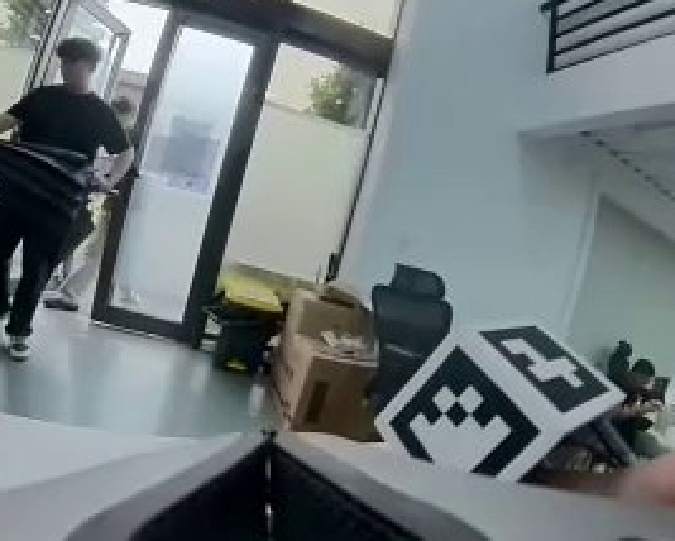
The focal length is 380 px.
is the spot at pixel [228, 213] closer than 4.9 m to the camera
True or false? true
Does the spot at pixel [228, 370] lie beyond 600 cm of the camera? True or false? false
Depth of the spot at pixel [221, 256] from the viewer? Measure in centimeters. 268.6
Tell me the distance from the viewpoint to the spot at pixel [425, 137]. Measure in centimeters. 280.7
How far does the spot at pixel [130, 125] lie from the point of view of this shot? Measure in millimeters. 2351
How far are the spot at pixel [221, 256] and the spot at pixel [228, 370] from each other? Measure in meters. 0.826
